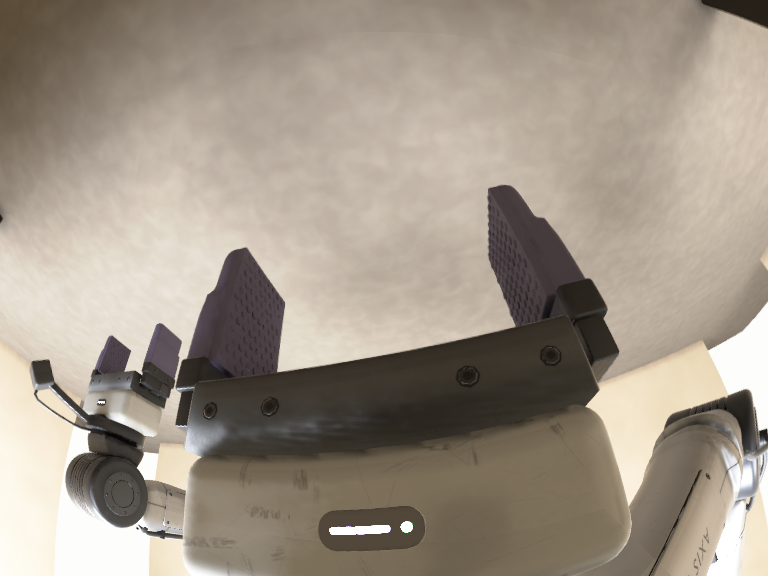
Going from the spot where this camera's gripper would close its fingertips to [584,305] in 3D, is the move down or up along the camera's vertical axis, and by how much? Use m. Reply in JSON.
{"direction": "down", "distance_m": 0.019}

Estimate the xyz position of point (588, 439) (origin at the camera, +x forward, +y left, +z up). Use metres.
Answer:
(0.046, -0.037, -0.027)

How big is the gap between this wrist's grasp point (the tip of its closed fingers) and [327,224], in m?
0.510

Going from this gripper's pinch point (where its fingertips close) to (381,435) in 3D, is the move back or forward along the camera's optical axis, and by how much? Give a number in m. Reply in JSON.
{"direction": "back", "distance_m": 0.073}

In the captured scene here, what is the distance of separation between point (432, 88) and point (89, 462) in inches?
25.05

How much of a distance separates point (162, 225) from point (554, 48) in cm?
80.1

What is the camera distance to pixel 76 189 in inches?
17.77

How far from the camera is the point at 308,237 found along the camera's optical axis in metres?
0.637

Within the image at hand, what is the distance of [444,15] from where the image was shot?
34.4 cm

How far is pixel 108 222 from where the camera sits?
0.530 m

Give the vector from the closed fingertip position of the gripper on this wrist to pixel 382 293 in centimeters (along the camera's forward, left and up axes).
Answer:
(65.5, -0.1, -2.8)

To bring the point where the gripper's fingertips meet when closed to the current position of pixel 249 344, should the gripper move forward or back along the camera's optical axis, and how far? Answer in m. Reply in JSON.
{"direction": "back", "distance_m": 0.021}

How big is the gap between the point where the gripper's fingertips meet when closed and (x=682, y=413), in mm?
314

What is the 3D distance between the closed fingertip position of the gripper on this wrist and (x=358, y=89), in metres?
0.412

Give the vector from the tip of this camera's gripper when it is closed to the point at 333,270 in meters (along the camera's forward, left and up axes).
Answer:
(0.583, 0.107, 0.024)

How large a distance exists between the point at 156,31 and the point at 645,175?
98.7 cm

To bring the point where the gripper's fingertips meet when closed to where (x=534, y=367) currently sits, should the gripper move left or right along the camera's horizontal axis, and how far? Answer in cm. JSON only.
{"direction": "right", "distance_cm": 3.4}

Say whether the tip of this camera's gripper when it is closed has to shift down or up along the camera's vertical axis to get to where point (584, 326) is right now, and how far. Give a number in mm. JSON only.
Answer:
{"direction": "down", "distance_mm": 24}

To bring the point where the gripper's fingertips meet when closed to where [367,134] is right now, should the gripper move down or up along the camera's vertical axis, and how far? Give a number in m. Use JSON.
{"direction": "up", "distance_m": 0.233}

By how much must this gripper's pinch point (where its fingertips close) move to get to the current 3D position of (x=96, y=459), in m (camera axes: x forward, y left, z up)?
(0.059, 0.265, -0.175)
